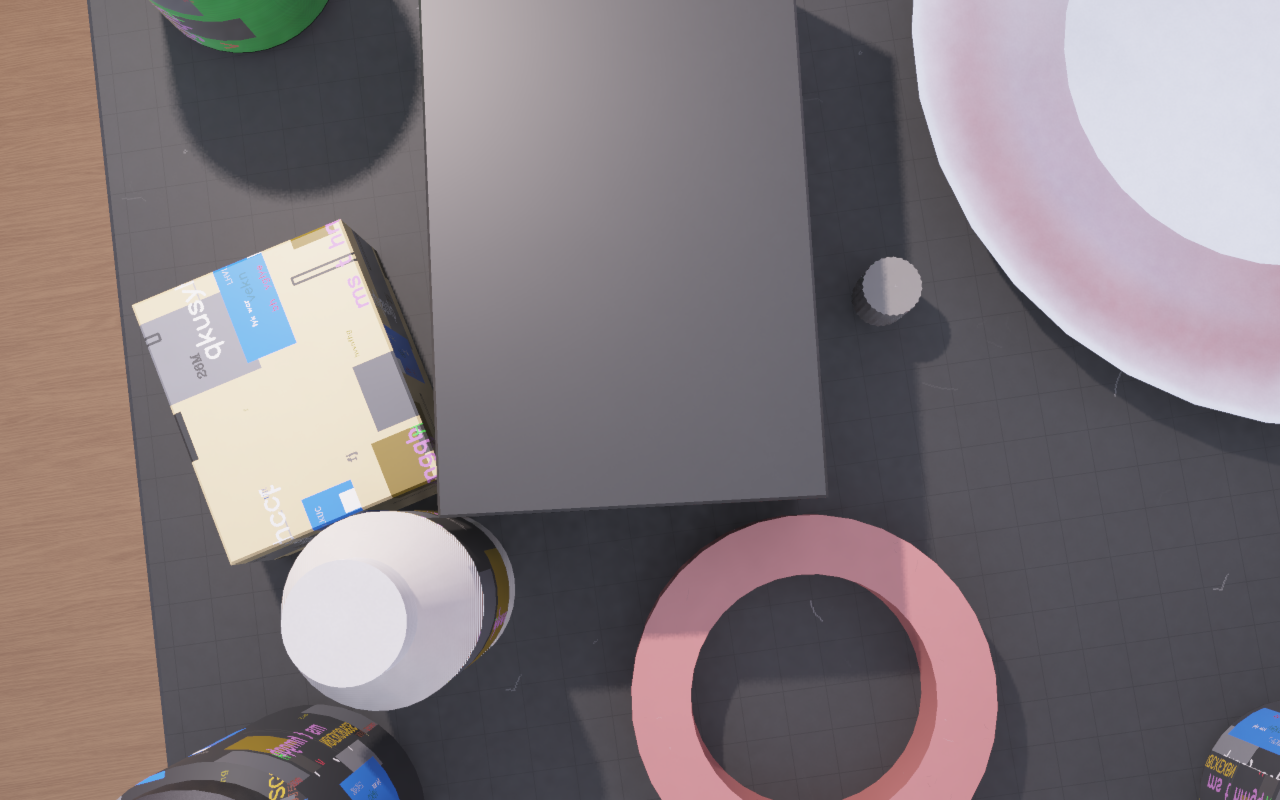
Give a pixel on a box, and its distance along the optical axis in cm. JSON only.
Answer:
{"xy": [295, 391], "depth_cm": 36.6}

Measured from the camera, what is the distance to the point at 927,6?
39.9cm

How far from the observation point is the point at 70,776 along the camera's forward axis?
1171 mm

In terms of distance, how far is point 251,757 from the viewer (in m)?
0.318

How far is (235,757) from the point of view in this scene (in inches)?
12.42

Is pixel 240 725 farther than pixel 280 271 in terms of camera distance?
Yes

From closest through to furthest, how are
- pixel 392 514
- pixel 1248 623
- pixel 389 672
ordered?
1. pixel 389 672
2. pixel 392 514
3. pixel 1248 623

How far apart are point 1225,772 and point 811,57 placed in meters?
0.266

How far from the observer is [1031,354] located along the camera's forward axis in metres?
0.410

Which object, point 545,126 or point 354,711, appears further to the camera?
point 354,711

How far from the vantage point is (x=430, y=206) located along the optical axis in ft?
1.119

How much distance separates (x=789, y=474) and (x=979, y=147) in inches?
5.53

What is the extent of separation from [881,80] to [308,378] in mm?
216

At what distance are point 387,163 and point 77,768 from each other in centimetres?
97.7

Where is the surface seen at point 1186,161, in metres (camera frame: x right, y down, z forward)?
(0.183, -0.080, 0.411)

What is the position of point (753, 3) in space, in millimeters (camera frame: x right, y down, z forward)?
(32, -111, 344)

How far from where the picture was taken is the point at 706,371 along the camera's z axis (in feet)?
1.100

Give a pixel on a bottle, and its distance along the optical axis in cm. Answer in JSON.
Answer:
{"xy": [394, 605], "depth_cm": 29.1}

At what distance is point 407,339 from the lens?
40.3cm
